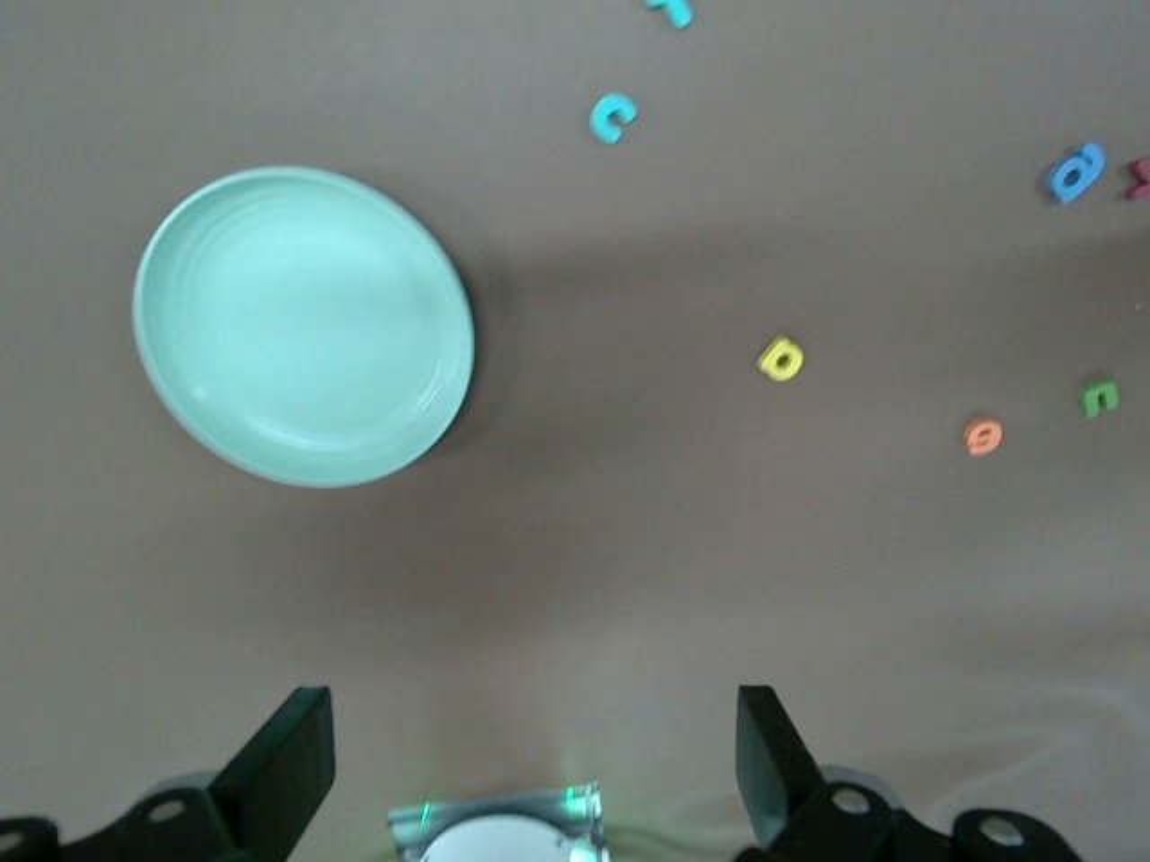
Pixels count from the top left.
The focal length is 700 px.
For my lab report, what is the width of the green plate? Measure in m. Answer in JSON.
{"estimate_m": 0.197}
